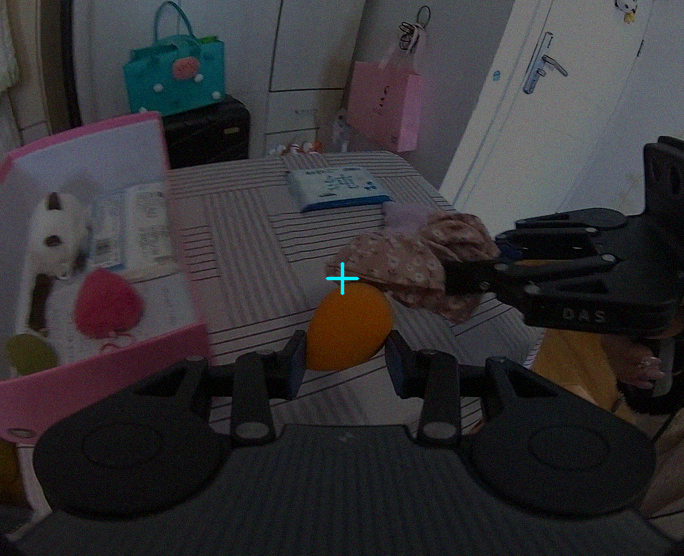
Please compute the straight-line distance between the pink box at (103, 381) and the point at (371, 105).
~43.2 inches.
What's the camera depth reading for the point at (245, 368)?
~3.6 inches.
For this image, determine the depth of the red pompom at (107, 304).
~7.9 inches.
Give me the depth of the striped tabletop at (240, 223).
~13.7 inches.
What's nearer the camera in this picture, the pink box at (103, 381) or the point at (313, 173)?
The pink box at (103, 381).
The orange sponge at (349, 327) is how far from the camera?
~5.5 inches.
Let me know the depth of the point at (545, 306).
~4.8 inches.
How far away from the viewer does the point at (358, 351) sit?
~5.5 inches.
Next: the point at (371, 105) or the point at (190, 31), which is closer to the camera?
The point at (190, 31).
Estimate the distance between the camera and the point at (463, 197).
~40.3 inches.
